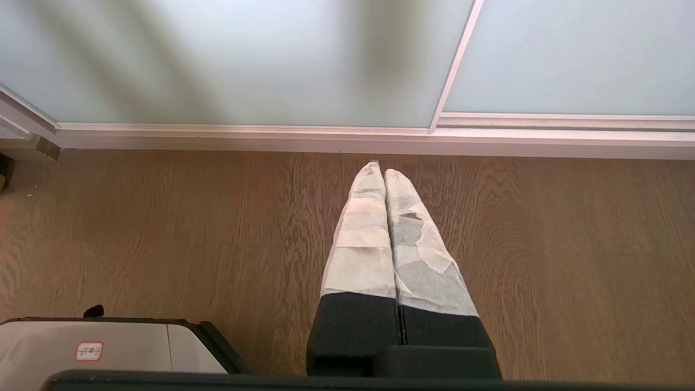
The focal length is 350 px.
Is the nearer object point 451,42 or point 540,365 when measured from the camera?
point 451,42

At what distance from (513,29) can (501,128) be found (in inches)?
9.91

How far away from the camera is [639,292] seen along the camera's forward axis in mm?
696

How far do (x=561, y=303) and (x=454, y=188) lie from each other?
0.309m

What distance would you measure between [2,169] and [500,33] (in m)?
1.055

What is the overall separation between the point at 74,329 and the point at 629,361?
91.1cm

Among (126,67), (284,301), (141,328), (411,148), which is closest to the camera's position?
(141,328)

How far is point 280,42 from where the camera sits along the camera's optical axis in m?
0.532

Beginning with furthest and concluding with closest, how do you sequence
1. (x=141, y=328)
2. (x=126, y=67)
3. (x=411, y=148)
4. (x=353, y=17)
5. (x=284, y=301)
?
(x=411, y=148) → (x=284, y=301) → (x=126, y=67) → (x=353, y=17) → (x=141, y=328)

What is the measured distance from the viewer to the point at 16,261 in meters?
0.716

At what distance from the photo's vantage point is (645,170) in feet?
2.577

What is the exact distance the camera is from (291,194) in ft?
2.505

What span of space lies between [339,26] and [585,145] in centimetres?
59.6

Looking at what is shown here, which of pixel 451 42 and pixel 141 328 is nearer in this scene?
pixel 141 328

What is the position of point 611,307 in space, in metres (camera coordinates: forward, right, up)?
(0.686, 0.520, -0.223)

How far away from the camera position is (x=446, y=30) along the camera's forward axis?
0.518m

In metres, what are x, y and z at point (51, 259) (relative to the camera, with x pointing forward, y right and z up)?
(0.716, -0.620, -0.135)

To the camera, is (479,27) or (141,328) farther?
(479,27)

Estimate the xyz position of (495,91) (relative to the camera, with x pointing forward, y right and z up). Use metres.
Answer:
(0.658, 0.275, 0.196)

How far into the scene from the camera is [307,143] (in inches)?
30.51

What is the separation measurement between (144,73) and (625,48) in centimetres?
77.9

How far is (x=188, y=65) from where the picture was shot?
57.8cm

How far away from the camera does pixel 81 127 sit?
0.754 m
